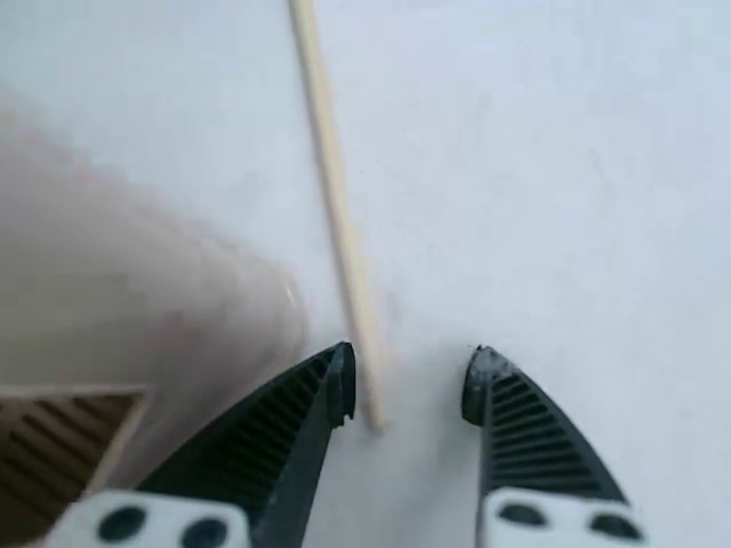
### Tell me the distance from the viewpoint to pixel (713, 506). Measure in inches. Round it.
Roughly 5 inches.

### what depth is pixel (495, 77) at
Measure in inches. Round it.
Roughly 6 inches from the viewpoint.

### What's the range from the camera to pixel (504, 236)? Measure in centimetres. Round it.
Depth: 15 centimetres.

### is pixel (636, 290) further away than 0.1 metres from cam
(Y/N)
Y

